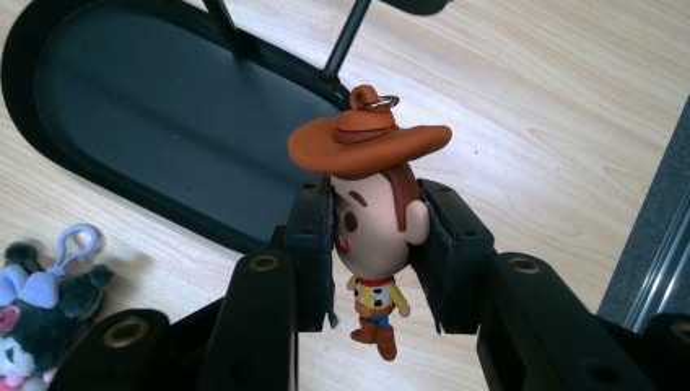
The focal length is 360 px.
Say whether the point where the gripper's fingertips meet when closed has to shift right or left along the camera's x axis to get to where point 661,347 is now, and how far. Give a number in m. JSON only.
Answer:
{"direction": "right", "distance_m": 0.044}

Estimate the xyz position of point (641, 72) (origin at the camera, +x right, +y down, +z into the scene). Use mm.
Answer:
(268, -110, 316)

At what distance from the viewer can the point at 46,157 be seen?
267mm

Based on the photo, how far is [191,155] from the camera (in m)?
0.294

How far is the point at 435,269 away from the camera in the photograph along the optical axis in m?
0.084

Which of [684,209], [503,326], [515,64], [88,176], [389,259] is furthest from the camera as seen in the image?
[684,209]

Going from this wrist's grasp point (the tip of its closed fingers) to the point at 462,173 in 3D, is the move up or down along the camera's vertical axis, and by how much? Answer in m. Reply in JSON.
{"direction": "up", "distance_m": 0.025}

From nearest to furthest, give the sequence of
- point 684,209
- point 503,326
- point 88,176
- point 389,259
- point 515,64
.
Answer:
point 503,326
point 389,259
point 88,176
point 515,64
point 684,209

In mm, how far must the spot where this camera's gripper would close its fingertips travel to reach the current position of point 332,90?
209

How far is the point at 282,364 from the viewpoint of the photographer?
1.93 inches

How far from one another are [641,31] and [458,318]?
381 millimetres

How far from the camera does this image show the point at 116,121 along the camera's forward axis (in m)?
0.292

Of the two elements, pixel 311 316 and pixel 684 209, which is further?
pixel 684 209

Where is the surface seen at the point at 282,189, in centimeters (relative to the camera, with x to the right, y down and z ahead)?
(-5.2, -0.4, 29.7)

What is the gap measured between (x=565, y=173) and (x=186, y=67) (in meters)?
0.340

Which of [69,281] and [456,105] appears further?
[456,105]

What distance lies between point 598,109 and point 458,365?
257 mm

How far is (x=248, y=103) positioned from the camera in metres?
0.297

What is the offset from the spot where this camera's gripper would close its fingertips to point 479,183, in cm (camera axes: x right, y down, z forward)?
(10.8, -1.7, 19.4)

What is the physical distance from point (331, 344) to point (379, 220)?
0.239m

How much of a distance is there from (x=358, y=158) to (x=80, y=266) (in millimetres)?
309

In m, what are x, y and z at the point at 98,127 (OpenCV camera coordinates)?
(-0.204, -0.056, 0.291)

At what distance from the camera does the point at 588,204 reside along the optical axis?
12.25 inches

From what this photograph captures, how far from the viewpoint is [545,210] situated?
0.309 m

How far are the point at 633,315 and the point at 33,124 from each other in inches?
59.29

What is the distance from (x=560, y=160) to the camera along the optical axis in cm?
31.1

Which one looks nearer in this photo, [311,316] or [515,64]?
[311,316]
